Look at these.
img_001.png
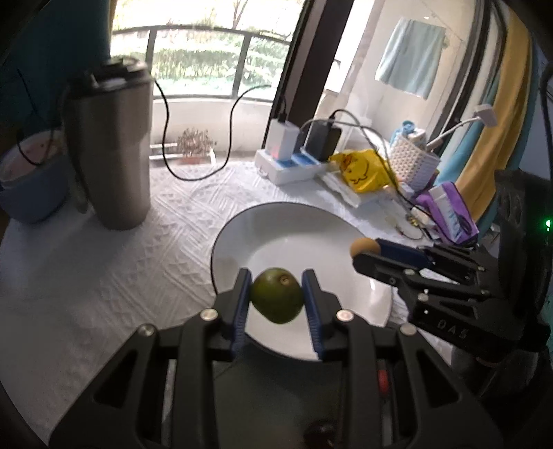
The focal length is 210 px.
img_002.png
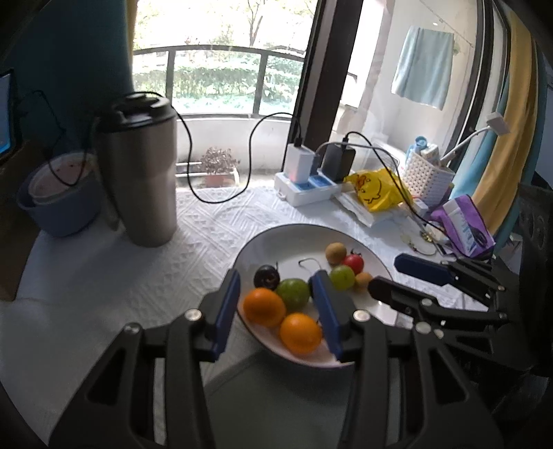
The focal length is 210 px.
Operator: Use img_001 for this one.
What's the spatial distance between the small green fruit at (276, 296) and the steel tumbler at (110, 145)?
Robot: About 0.169 m.
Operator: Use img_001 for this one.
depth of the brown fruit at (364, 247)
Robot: About 0.163 m.
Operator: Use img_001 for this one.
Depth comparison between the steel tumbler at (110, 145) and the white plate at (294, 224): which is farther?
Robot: The white plate.
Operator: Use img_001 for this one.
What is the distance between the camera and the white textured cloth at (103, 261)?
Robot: About 0.155 m.
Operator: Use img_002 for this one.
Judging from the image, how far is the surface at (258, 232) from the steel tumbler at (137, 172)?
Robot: About 0.172 m.
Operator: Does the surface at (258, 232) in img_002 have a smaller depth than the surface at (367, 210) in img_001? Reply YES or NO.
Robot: YES.
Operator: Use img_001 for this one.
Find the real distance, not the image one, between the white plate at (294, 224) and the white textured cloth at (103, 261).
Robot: About 0.215 m.
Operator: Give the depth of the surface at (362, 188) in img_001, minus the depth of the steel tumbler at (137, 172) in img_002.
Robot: 0.148 m.
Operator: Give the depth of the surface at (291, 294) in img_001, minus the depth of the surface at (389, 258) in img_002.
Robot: -0.177 m.
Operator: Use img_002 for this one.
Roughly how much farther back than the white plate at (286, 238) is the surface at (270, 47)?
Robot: About 1.069 m.
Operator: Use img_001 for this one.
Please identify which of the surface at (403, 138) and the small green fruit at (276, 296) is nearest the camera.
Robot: The small green fruit at (276, 296).
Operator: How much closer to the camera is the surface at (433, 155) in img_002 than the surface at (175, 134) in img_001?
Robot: 1.117 m.
